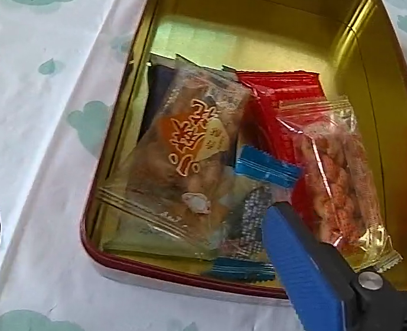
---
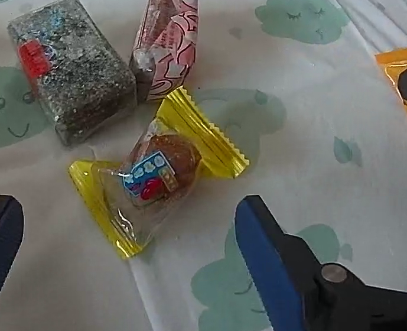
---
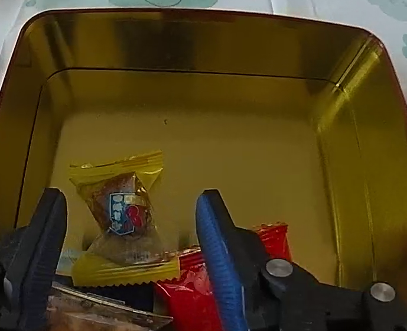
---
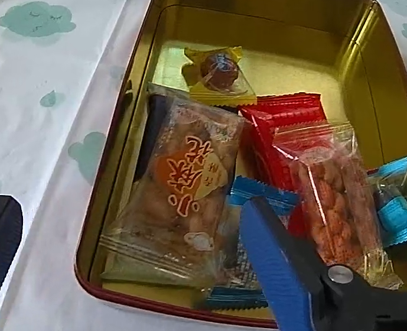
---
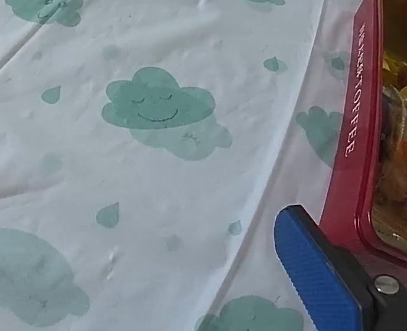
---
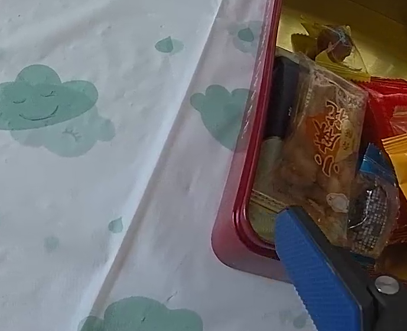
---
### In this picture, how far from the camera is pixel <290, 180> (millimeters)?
164 millimeters

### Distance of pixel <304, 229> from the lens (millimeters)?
104 millimeters

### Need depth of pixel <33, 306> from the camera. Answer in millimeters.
152 millimeters

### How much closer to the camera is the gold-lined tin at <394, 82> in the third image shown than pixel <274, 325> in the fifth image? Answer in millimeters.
23 millimeters

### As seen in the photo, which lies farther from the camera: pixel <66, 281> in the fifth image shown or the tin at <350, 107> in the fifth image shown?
The tin at <350, 107> in the fifth image shown

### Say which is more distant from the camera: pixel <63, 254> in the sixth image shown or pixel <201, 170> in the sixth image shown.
Pixel <201, 170> in the sixth image shown

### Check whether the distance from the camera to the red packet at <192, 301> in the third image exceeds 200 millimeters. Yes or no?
No

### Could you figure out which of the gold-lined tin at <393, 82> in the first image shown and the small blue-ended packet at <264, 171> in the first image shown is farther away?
The gold-lined tin

